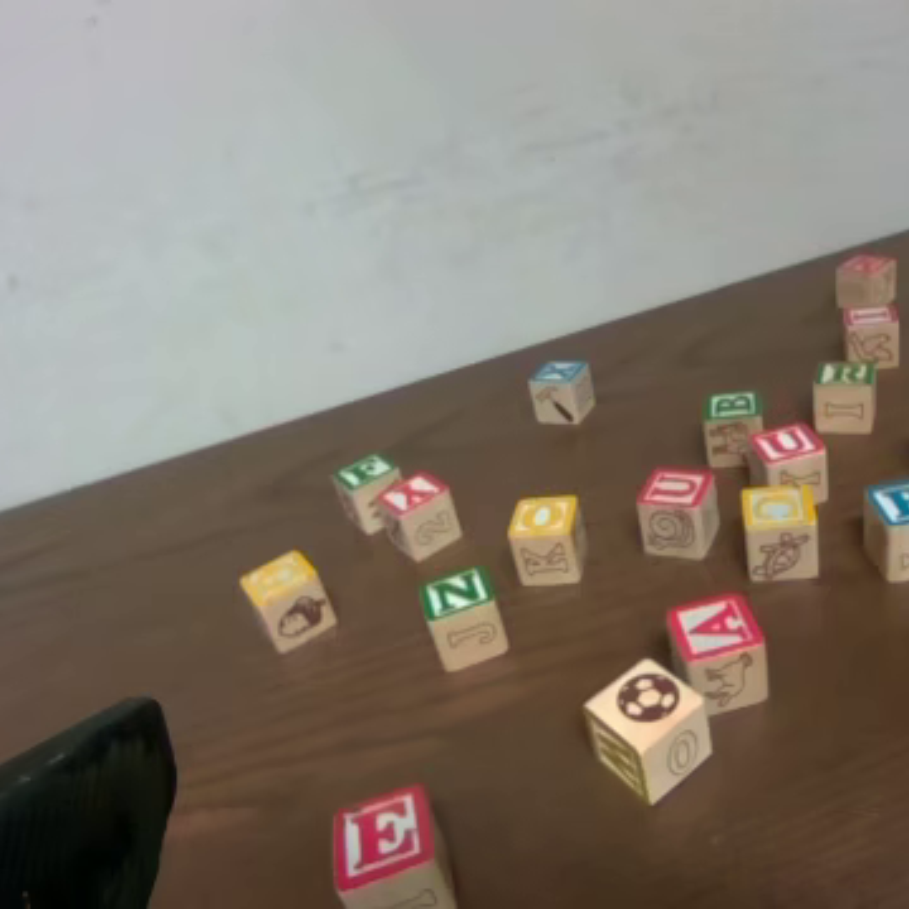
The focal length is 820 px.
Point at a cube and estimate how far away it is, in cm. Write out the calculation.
Location: (647, 708)
Edge pixels: (610, 687), (692, 769)
Apparent size = √((692 - 610)² + (769 - 687)²) = 116 px
Real size ≈ 3.9 cm
Depth = focal length · real size / apparent size = 820 · 3.9 / 116 = 27.6 cm
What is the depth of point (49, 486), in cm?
58.1
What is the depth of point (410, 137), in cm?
55.8
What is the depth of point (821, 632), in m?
0.331
